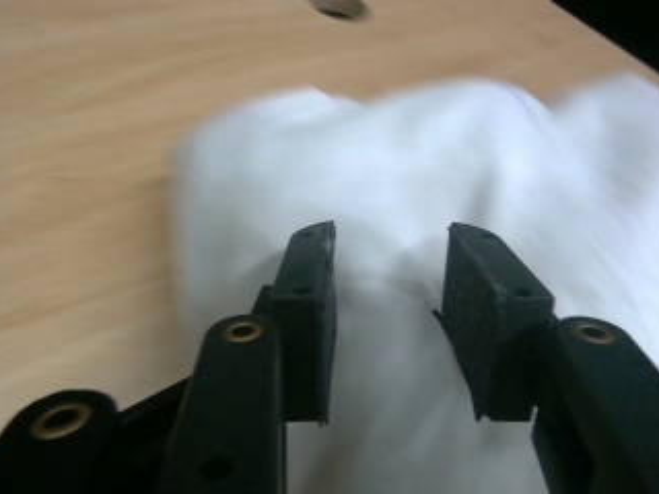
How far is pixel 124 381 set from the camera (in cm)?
16.6

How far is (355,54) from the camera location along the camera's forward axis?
0.32 meters

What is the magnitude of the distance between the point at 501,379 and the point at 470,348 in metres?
0.01

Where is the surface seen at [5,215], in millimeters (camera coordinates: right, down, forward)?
(-141, -14, 200)

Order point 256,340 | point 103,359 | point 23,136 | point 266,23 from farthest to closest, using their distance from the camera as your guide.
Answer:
point 266,23
point 23,136
point 103,359
point 256,340

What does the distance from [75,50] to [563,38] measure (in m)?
0.40

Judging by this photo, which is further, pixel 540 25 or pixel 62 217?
pixel 540 25

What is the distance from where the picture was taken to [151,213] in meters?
0.21

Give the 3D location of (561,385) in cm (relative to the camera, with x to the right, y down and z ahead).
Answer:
(3.4, 2.1, 6.4)

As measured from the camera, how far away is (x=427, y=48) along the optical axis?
13.60 inches

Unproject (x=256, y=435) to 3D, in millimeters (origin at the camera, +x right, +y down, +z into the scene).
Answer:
(-8, 22, 51)

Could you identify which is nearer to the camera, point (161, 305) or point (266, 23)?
point (161, 305)

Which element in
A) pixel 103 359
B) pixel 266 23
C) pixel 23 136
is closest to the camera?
pixel 103 359

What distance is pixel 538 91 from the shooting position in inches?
13.30

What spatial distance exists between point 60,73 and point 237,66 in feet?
0.33

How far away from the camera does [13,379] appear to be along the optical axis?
16.1 centimetres

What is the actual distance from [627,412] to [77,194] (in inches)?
8.89

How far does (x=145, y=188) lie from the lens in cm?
22.0

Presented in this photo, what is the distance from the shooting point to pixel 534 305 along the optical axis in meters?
0.07

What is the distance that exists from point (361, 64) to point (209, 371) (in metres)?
0.30

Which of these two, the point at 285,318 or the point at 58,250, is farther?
the point at 58,250

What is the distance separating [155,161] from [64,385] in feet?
0.38

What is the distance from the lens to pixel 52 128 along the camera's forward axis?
23.4 cm
